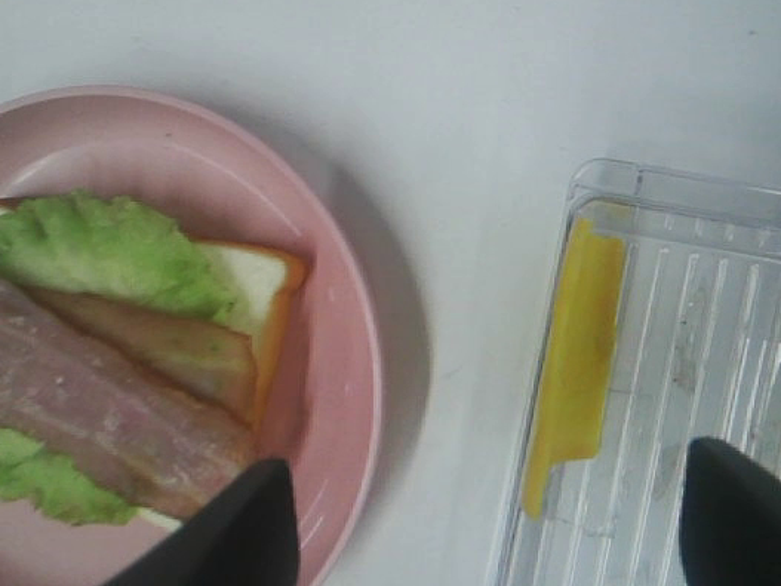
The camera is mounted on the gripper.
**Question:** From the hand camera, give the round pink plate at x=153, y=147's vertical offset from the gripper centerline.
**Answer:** The round pink plate is 2.9 cm up.

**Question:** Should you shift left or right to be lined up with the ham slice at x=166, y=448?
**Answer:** From what I can see, left.

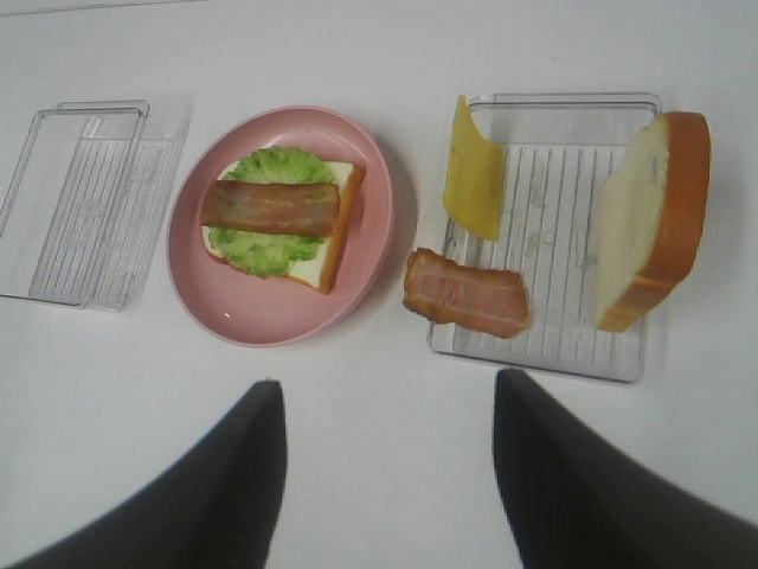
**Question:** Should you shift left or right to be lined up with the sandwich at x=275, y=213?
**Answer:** From what I can see, left.

